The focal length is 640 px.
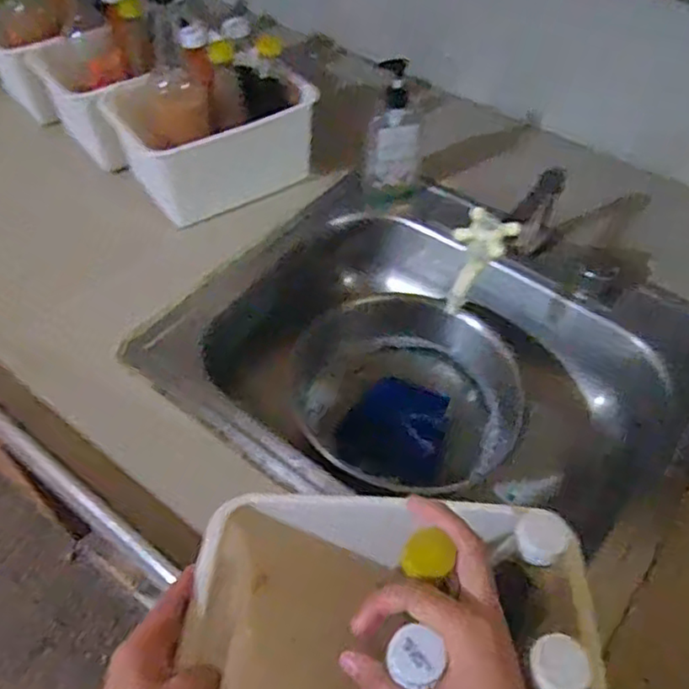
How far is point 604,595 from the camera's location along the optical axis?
612 millimetres

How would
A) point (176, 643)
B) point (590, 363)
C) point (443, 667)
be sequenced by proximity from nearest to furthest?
point (443, 667), point (176, 643), point (590, 363)

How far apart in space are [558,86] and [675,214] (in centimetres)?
40.7

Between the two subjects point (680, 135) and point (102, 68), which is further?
point (680, 135)

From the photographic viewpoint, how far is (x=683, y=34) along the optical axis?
3.521 feet

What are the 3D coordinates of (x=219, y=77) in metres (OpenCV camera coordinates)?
(-0.169, -0.361, 0.861)

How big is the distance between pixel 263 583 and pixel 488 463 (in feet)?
1.167

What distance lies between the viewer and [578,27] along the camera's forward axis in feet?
3.705

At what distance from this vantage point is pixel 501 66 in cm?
119.2

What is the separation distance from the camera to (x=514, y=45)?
1.171m

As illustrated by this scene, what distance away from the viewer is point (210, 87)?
0.864 m

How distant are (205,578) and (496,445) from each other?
0.479m

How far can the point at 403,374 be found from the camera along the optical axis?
0.885 m

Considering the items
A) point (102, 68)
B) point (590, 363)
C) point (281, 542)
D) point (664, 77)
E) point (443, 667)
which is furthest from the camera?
point (664, 77)

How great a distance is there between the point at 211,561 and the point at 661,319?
0.683 m

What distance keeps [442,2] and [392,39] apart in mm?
106

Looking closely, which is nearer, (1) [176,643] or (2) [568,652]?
(2) [568,652]

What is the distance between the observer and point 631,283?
891mm

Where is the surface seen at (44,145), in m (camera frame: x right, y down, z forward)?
(-0.451, -0.299, 0.959)

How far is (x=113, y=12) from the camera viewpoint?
0.901 metres

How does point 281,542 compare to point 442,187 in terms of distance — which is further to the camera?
point 442,187

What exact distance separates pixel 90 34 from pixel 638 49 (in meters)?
0.903

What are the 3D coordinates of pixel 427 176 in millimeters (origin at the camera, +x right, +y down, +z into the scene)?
(126, -255, 969)
